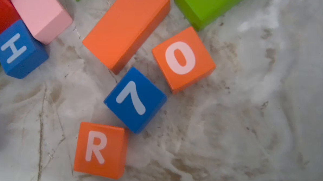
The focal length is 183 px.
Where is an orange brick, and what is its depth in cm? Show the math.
Location: (125, 22)
Edges: (109, 8), (146, 39)
Size in pixels = √((146 - 109)² + (39 - 8)²) = 48 px
Actual size ≈ 3.2 cm
Depth = focal length × actual size / size in pixels = 183 × 3.2 / 48 = 12.2 cm
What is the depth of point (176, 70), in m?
0.111
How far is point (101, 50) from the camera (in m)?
0.121
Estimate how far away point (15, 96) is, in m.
0.145
